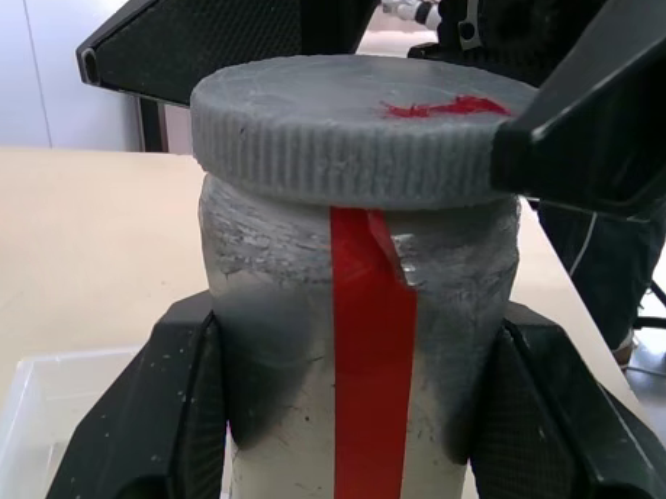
1. Has the lid seen at (354, 132) got more than 100 mm of space between it and the camera? Write 1 for yes and 0 for no.
0
2. From this vantage point, how far off is the jar seen at (360, 412) (millimeters)? No need to be exact.
72
3. What depth does the camera see the point at (290, 319) at (millimeters)? No need to be exact.
69
4. Tell me how far into the scene the point at (314, 270) sits, measured from the camera. In millimeters, please. No need to be exact.
65
